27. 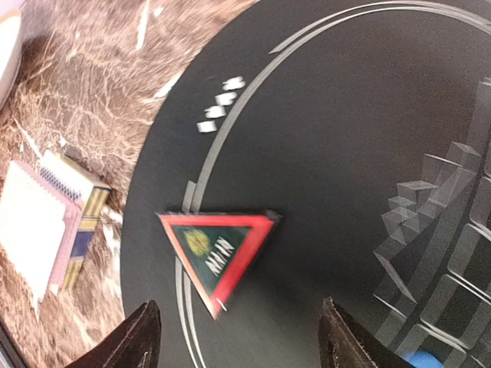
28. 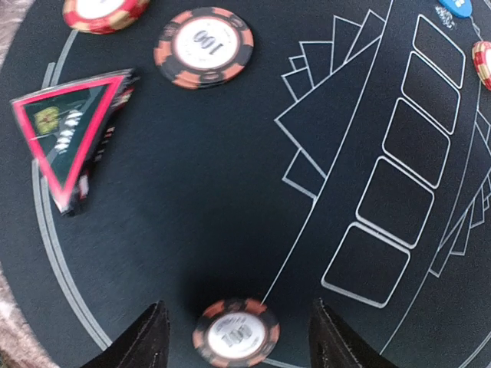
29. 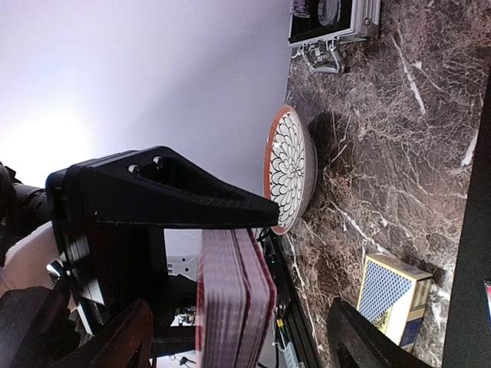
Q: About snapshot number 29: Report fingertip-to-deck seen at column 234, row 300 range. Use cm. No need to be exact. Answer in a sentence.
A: The Euclidean distance from the gripper fingertips to the deck seen at column 234, row 300 is 4cm.
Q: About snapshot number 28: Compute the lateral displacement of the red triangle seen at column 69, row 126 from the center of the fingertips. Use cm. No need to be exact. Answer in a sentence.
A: Measured left/right from the fingertips, the red triangle seen at column 69, row 126 sits 7cm to the left.
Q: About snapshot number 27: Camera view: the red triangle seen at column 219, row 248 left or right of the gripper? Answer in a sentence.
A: Aligning the TCP with the red triangle seen at column 219, row 248 requires a shift to the left.
